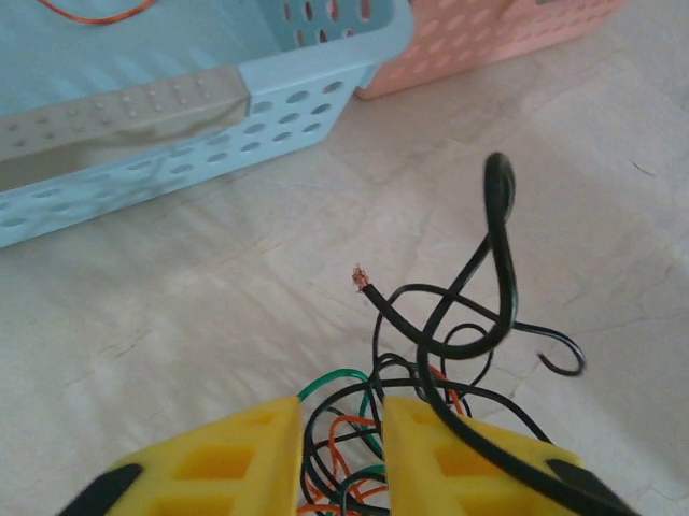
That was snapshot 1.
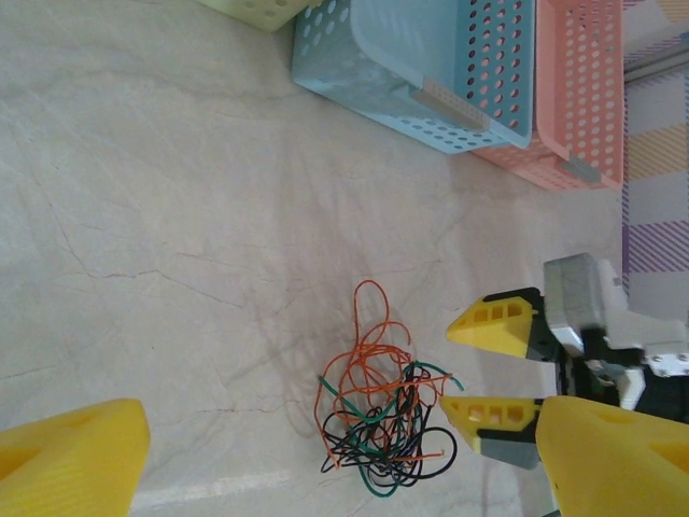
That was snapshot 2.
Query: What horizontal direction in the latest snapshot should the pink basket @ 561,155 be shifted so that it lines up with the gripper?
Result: Left
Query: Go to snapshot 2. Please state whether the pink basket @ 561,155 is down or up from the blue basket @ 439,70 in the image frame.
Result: Down
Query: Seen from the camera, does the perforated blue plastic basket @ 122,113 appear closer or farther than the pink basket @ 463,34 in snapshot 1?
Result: Closer
